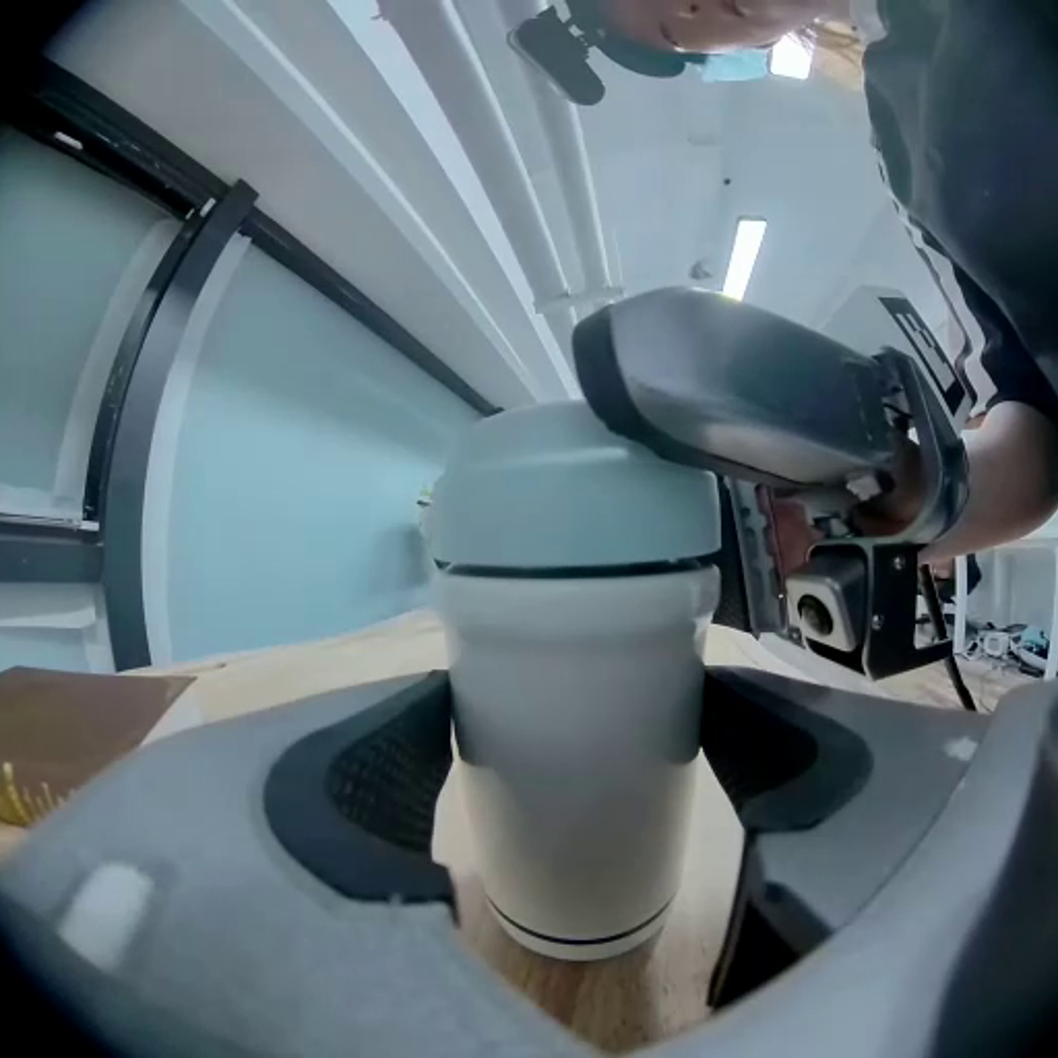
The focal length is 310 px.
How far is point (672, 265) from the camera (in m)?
2.155
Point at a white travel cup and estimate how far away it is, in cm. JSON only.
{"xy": [575, 546], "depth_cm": 5.6}
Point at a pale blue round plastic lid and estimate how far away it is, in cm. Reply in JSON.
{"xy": [538, 486], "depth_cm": 5.6}
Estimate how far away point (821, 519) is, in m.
0.116
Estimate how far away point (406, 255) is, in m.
0.725
